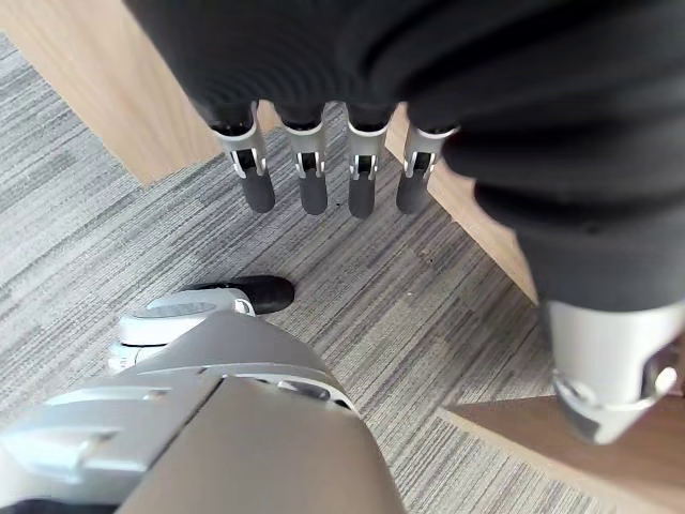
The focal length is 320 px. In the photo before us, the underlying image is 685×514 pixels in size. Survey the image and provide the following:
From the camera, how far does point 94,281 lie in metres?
0.54

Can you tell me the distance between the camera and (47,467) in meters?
0.09

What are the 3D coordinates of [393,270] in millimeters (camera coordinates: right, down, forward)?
(83, 7, 650)

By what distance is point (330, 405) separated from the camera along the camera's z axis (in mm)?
138

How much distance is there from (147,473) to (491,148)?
0.11 metres

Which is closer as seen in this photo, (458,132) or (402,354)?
(458,132)

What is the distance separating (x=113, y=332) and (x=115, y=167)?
0.943 feet

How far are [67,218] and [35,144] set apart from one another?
0.484 ft

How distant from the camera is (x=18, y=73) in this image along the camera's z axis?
56.6 cm

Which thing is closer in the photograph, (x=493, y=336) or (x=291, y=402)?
(x=291, y=402)

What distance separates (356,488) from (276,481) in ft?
0.09

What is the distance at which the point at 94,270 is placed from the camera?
54.1cm

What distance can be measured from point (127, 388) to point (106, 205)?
1.893 feet

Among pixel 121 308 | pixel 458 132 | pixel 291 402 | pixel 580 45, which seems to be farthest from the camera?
pixel 121 308

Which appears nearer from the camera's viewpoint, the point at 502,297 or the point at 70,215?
the point at 70,215

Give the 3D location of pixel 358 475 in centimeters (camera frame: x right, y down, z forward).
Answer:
(0.2, 7.0, 11.0)

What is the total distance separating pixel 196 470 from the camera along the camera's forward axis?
0.279 feet

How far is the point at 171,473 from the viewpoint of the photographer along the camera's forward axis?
8.2cm

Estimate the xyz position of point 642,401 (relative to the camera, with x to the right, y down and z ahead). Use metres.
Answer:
(0.060, 0.028, 0.066)

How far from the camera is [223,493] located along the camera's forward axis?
3.21 inches

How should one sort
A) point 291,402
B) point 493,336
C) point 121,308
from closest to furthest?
1. point 291,402
2. point 121,308
3. point 493,336

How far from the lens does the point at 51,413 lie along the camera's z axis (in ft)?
0.34

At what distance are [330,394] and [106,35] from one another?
0.37 meters
